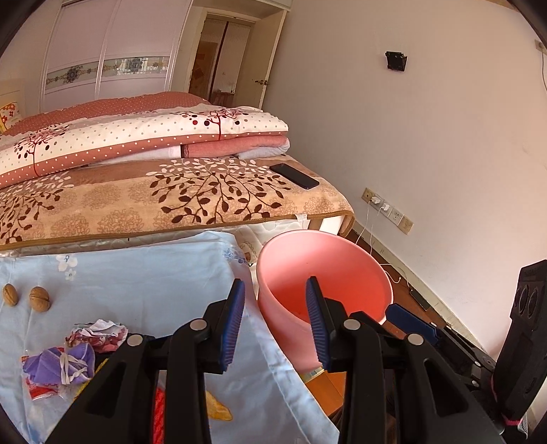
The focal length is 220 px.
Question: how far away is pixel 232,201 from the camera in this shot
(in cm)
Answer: 48.6

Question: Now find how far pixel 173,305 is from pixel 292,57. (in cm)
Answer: 249.7

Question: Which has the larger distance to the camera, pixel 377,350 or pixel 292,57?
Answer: pixel 292,57

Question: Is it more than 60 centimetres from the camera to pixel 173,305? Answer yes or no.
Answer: No.

